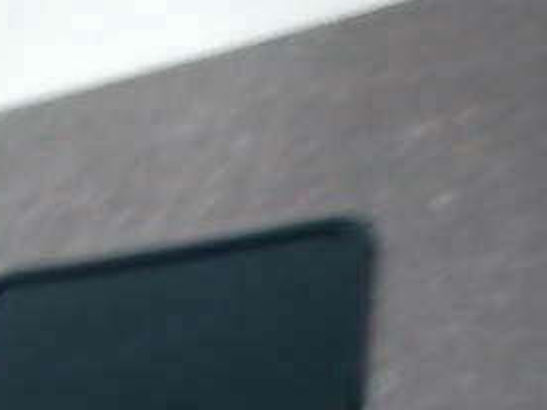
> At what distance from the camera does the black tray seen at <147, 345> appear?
around 480 millimeters
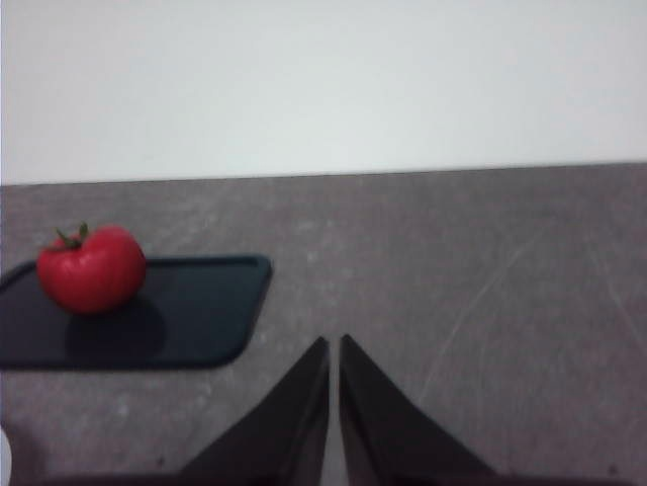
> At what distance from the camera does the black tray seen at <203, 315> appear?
around 386 millimeters
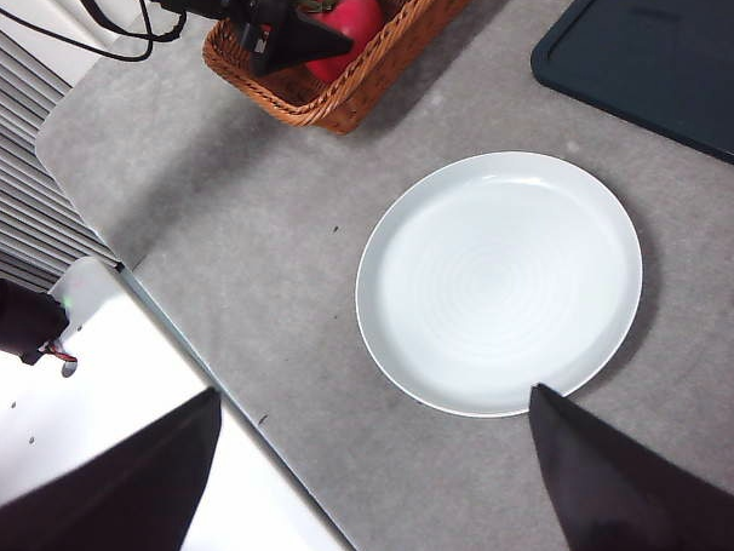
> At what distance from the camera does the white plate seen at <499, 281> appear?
around 364 millimeters
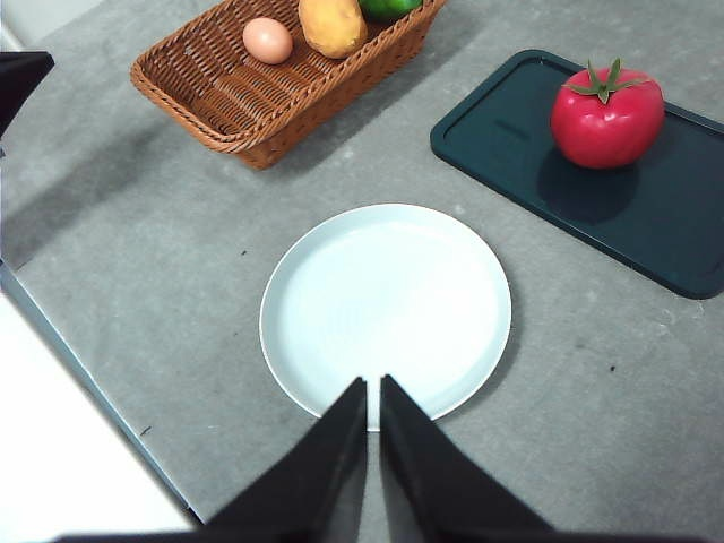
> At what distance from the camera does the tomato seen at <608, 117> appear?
around 376 millimeters
